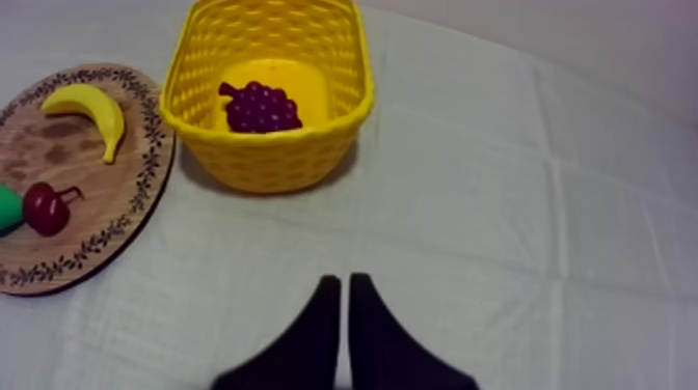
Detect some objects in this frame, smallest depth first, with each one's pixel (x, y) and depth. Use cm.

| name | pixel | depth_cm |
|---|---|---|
| red toy cherry | [45, 211] | 29.4 |
| round wooden board | [64, 151] | 36.6 |
| yellow toy banana | [86, 100] | 36.7 |
| purple toy grapes | [257, 107] | 39.4 |
| yellow plastic basket | [314, 50] | 45.4 |

